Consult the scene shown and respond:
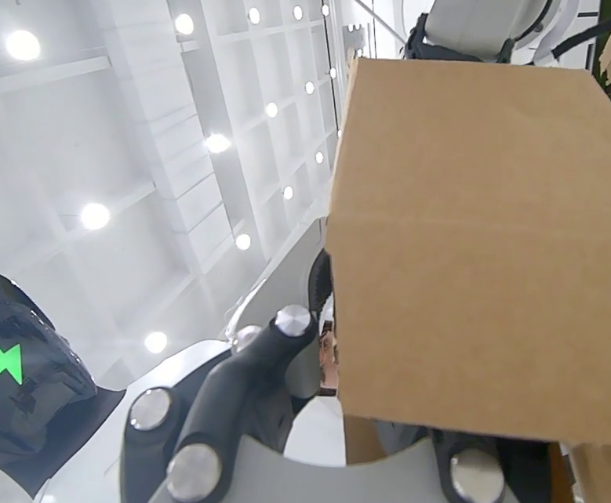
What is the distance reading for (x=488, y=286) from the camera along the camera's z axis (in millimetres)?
66

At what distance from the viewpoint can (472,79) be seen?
10.0 cm

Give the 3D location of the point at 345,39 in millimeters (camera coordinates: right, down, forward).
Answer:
(670, -3696, 6071)

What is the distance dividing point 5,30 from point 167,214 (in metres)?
2.281

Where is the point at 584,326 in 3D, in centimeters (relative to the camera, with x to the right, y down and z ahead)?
(5.0, 1.4, 6.1)

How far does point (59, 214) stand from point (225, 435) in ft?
14.797

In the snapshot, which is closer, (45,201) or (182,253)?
(45,201)

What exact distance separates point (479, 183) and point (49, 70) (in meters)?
4.632

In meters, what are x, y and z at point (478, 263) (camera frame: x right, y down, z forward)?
(0.033, 0.002, 0.068)

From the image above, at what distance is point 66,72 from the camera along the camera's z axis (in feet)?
12.091

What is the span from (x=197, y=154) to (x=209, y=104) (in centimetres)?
69.8

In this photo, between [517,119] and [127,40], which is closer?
[517,119]

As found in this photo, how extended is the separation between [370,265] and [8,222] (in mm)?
4513

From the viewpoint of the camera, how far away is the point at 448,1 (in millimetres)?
150

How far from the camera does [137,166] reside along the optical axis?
14.130 ft

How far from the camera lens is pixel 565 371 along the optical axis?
0.058m

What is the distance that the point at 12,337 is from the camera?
46.0 cm

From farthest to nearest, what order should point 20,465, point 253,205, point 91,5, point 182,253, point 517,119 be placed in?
point 253,205 → point 182,253 → point 91,5 → point 20,465 → point 517,119

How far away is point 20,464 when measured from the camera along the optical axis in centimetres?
43.9

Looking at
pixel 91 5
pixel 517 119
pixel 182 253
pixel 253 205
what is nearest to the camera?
pixel 517 119

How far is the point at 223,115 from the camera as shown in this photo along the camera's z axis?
15.580 ft

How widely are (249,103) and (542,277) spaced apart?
550.5 centimetres

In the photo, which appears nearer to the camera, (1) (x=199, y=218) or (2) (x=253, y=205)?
(1) (x=199, y=218)
